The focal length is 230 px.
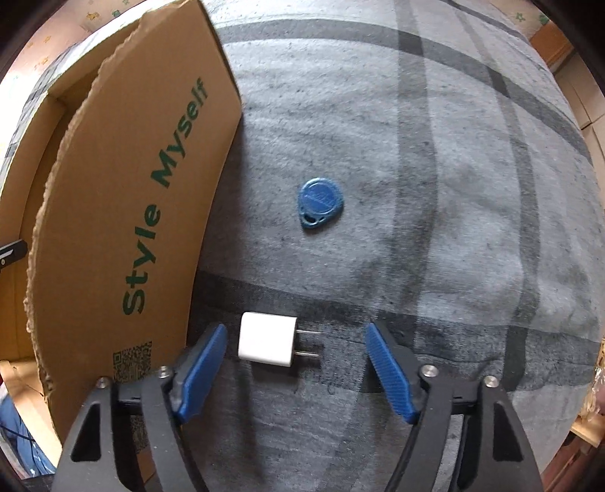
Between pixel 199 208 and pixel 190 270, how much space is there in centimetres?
3.9

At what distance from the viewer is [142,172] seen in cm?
7.8

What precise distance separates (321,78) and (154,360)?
0.762 feet

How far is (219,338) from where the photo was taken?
4.12 inches

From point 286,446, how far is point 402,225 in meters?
0.168

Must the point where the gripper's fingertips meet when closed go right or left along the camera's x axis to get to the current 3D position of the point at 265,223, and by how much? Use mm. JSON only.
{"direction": "left", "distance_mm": 21}

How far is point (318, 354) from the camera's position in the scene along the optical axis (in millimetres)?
133

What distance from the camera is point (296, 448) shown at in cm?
12.5

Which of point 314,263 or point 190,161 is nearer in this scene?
point 190,161

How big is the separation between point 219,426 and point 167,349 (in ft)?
0.240

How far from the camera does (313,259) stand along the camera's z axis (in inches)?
5.43

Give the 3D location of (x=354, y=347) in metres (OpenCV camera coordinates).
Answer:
(0.033, 0.051, 0.130)

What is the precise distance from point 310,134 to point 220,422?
216 mm

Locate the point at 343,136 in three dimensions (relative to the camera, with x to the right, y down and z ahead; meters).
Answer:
(0.030, -0.085, 0.140)

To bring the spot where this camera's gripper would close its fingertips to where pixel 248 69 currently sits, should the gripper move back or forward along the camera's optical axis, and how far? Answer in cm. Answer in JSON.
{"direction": "forward", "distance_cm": 2.6}

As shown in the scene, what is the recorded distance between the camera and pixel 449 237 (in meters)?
0.126

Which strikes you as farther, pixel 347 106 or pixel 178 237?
pixel 347 106

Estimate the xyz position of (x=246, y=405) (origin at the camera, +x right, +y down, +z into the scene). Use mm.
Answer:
(-35, 97, 134)

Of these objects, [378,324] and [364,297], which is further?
[364,297]

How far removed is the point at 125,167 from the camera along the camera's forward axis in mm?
68

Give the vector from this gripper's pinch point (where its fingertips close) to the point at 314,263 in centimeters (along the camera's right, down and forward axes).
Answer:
(0.9, -3.6, 0.8)

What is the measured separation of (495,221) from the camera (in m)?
0.120

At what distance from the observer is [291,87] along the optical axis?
0.148 m

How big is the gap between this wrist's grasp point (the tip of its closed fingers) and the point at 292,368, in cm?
3.0

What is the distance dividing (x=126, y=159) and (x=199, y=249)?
8.3 cm
